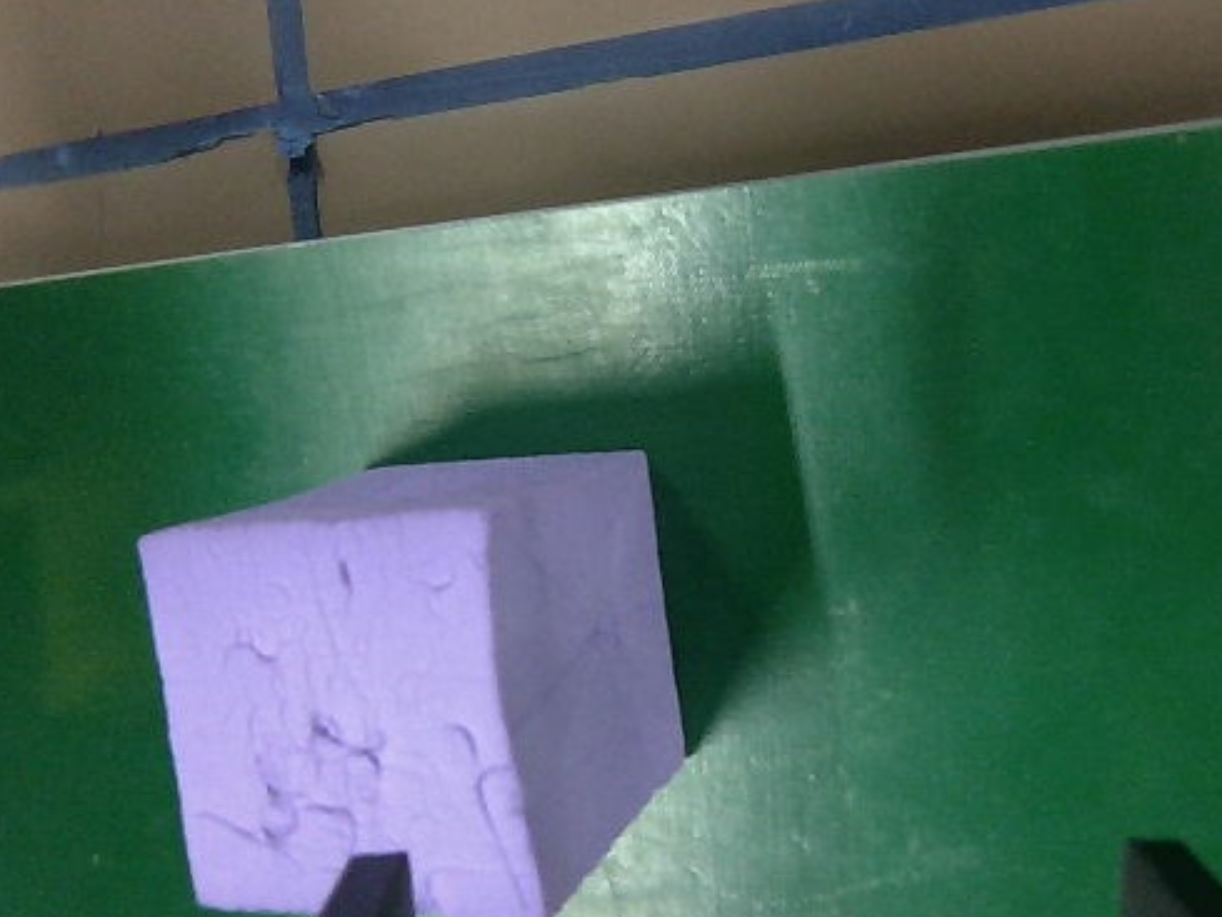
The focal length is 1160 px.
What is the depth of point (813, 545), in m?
0.195
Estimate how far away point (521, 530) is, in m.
0.160
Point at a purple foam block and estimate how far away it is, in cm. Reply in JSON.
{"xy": [413, 660], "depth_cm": 15.7}
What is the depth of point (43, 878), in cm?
26.5
